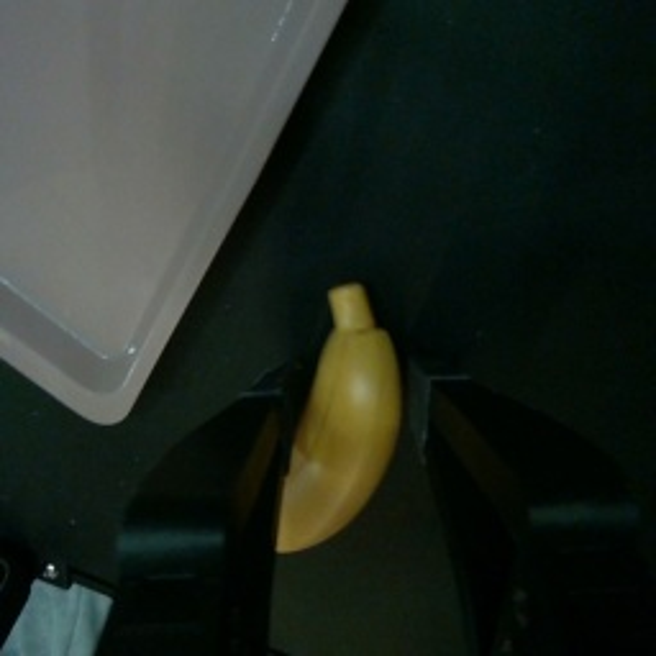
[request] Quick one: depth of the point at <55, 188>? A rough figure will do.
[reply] About 12 centimeters
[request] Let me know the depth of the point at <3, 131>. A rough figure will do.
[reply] About 12 centimeters
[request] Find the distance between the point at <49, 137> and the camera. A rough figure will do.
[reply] About 12 centimeters
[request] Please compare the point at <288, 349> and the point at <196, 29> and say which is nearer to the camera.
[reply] The point at <196, 29>
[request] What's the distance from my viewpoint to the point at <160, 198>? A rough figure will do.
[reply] About 12 centimeters
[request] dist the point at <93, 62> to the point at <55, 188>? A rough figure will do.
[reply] About 3 centimeters
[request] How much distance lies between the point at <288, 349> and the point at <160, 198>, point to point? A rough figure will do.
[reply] About 5 centimeters
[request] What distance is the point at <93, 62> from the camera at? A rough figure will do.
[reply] About 11 centimeters
